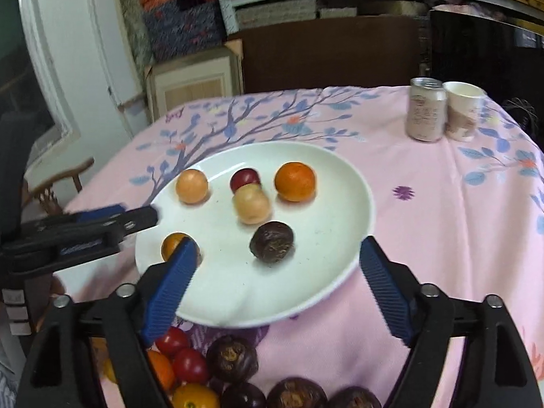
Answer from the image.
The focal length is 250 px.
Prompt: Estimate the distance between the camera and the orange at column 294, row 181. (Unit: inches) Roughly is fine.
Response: 10 in

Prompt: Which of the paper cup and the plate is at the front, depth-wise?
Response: the plate

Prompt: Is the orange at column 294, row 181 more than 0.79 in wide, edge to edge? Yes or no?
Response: yes

